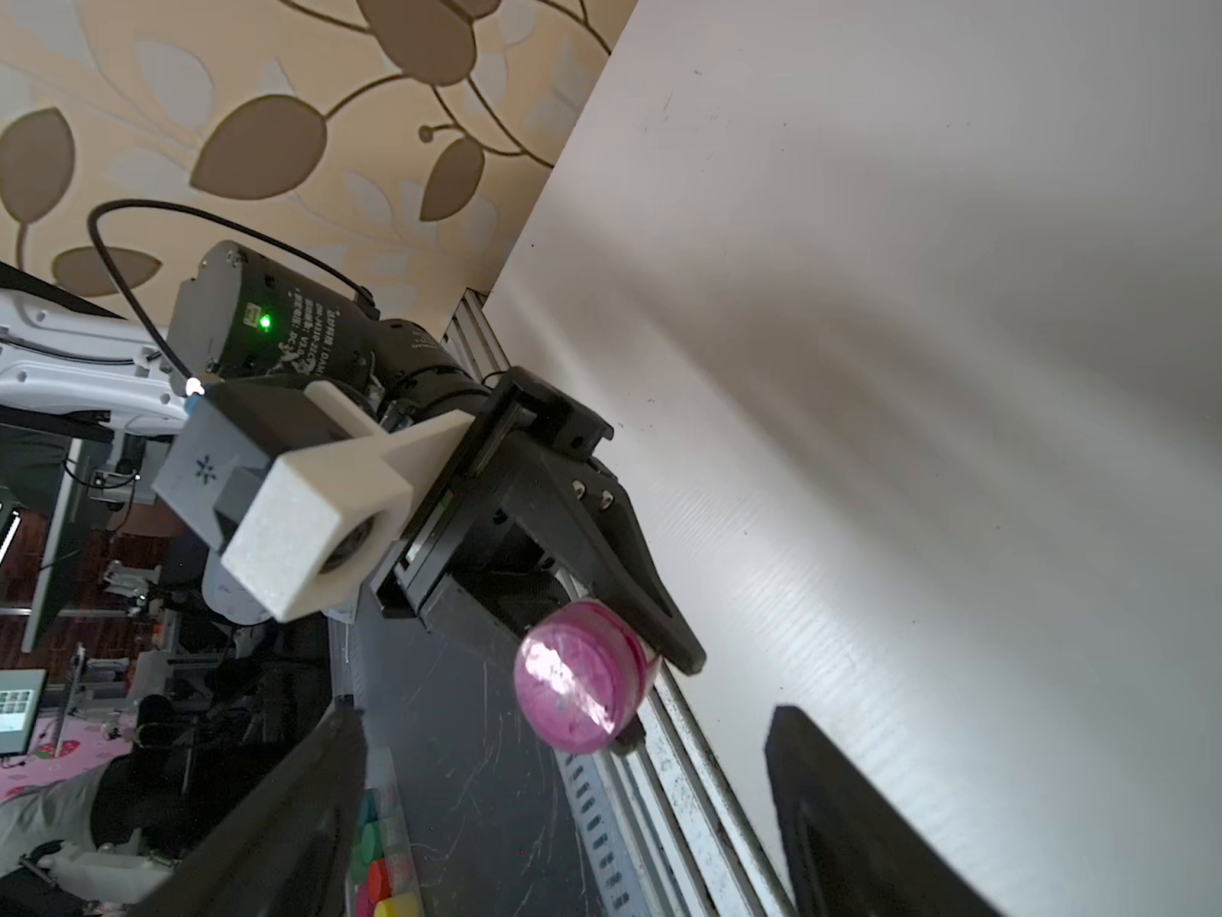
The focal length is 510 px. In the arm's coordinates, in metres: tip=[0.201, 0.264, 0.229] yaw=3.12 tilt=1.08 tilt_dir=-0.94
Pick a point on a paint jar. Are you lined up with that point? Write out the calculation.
Paint jar: pixel (586, 670)
Spot straight below the gripper: (927, 681)
Offset right in the picture ~ -0.022 m
Offset up in the picture ~ 0.011 m
Picture right, in the arm's axes = (cos(yaw), sin(yaw)) = (cos(3.12), sin(3.12)) = (-1.000, 0.022)
Picture up, in the arm's axes = (-sin(yaw), cos(yaw)) = (-0.022, -1.000)
Move = offset right * picture right + offset up * picture up = -0.022 * (-1.000, 0.022) + 0.011 * (-0.022, -1.000) = (0.022, -0.011) m
New position = tip + move = (0.201, 0.264) + (0.022, -0.011) = (0.223, 0.253) m
Distance to move = sqrt(0.022**2 + (-0.011)**2) = 0.025 m
Lined up (within 0.02 m)? 0.025 >= 0.02, so no
